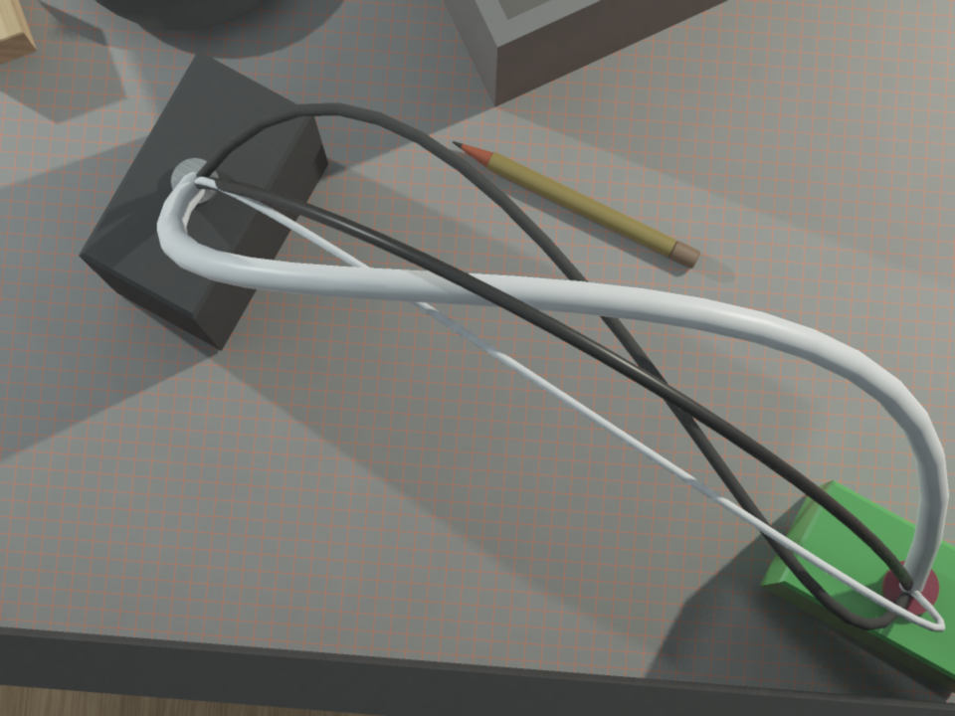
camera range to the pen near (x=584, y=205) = 114.8 cm
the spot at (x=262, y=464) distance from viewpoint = 114.1 cm
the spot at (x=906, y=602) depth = 105.0 cm
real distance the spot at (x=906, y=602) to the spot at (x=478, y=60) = 34.7 cm
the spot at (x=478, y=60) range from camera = 113.8 cm
